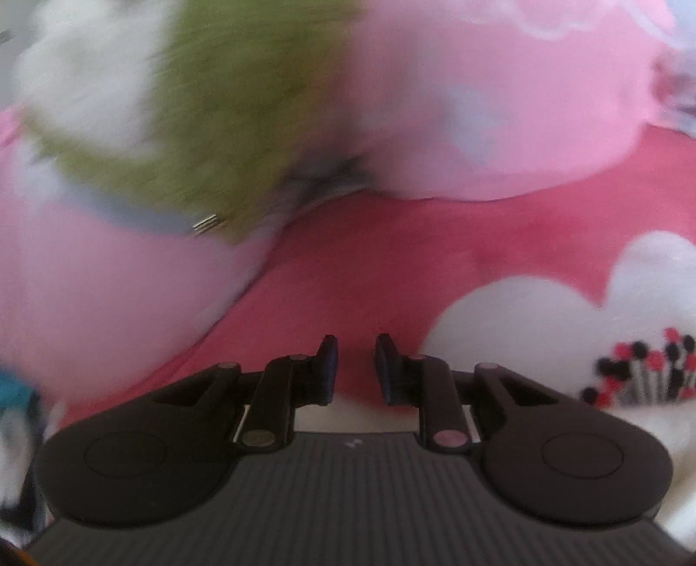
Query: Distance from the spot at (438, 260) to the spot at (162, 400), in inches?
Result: Straight line: 6.4 in.
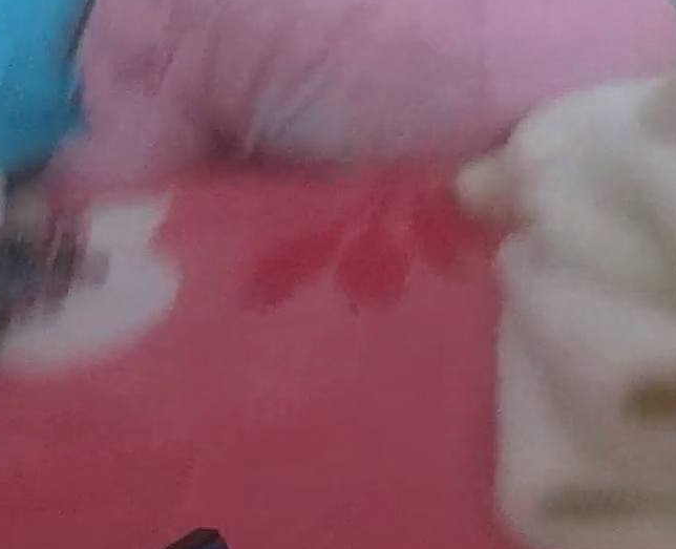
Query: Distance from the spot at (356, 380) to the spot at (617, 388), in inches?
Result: Straight line: 3.9 in.
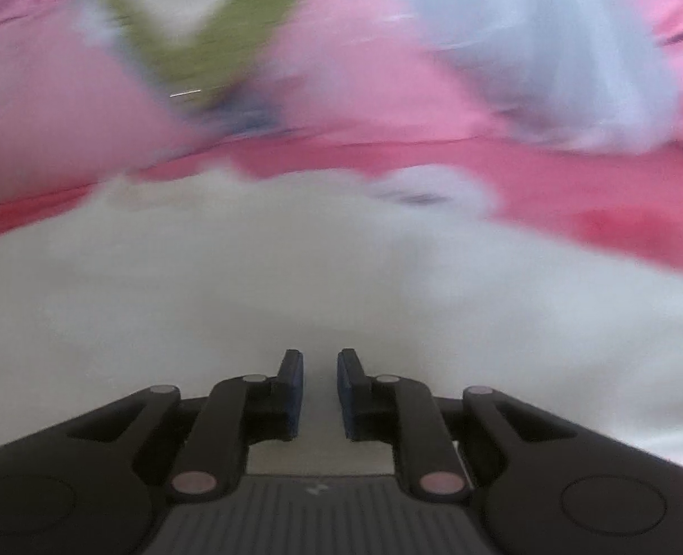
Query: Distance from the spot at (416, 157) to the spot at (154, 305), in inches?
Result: Straight line: 10.8 in.
